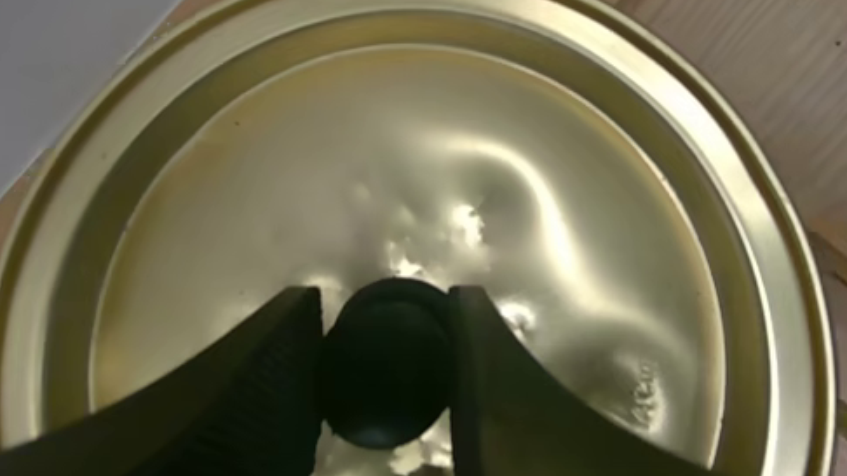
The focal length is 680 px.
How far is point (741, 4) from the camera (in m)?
0.262
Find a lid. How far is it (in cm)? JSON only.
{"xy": [443, 122], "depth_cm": 15.0}
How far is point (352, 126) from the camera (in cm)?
15.1
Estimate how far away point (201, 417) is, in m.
0.076
